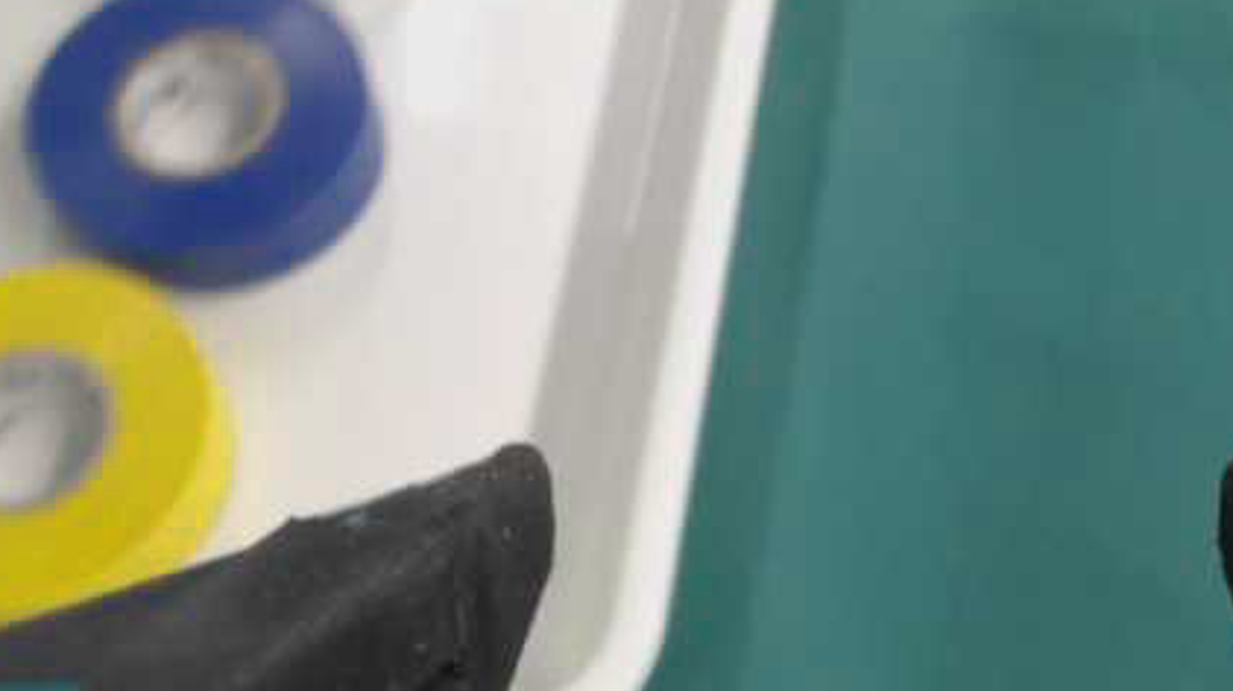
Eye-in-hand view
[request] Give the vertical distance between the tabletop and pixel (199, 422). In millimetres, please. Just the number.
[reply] 22
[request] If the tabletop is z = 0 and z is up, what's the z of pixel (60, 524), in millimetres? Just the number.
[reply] 21
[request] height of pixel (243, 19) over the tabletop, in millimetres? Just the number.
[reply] 23
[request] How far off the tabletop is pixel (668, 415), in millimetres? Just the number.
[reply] 42
